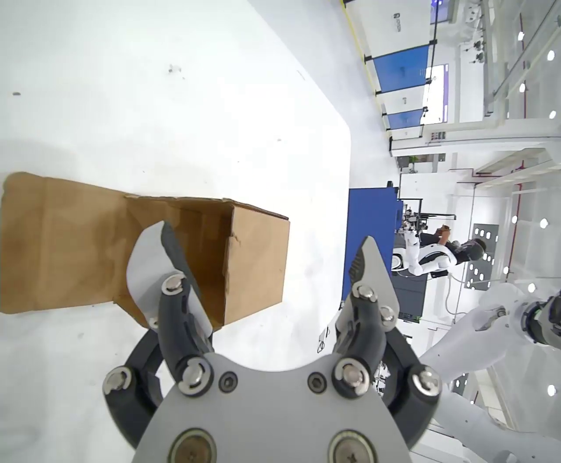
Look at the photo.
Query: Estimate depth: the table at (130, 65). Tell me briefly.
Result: The depth is 14.2 cm.
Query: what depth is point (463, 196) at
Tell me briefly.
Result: I'd say 636.0 cm.
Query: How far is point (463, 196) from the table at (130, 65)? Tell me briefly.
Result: ~884.0 cm
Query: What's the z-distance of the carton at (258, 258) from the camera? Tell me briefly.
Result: 16.1 cm from the camera.
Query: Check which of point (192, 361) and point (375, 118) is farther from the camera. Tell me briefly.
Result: Point (375, 118) sits farther back.
